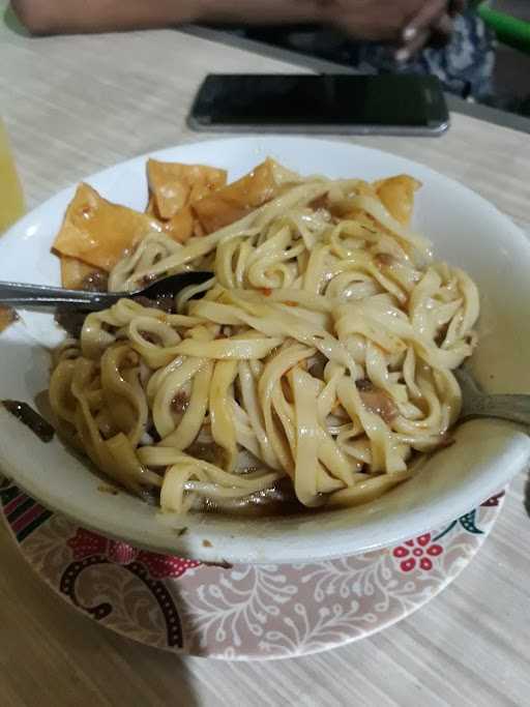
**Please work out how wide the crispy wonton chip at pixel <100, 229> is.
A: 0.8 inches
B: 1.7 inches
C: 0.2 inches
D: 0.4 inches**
B

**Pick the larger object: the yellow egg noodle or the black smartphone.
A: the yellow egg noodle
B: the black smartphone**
A

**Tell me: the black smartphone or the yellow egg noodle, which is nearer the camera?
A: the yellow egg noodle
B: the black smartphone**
A

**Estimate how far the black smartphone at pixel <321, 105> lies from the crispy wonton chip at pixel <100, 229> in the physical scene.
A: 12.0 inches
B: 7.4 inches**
B

